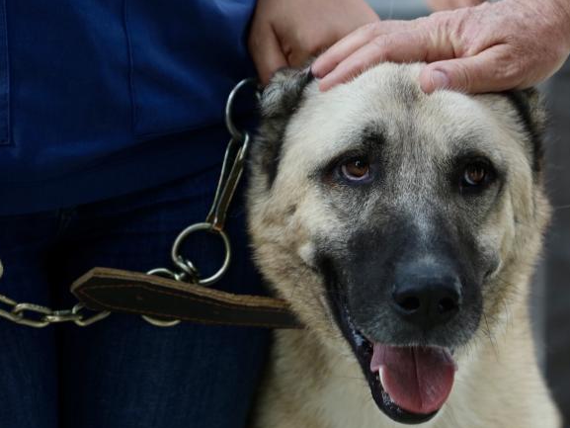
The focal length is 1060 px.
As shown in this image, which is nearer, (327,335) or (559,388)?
(327,335)

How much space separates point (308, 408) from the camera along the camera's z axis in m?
2.23

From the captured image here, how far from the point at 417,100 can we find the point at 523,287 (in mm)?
522

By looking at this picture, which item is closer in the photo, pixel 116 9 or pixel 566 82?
pixel 116 9

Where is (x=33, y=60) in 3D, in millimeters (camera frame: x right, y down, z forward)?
(-406, -247, 1734)

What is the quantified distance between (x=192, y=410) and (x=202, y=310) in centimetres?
20

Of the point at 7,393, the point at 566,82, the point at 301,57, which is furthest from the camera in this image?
the point at 566,82

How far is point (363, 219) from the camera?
2.05 m

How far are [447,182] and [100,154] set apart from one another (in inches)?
27.2

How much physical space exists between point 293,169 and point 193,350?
1.47ft

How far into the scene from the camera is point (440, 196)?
80.9 inches

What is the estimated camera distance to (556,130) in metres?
3.55

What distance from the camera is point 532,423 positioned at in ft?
7.45

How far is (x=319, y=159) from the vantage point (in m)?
2.15

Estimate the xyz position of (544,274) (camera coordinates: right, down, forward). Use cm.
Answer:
(91, 21, 370)

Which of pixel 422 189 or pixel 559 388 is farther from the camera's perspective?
pixel 559 388

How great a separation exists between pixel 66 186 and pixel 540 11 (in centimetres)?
95

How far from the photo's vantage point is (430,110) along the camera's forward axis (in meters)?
2.11

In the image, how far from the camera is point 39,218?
1.82 meters

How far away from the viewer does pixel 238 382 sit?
80.9 inches

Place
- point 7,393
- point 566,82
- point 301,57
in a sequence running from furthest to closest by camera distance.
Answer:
point 566,82 > point 301,57 > point 7,393

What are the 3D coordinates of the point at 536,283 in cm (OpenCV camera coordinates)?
(89, 25, 375)

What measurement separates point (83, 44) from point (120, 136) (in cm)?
16
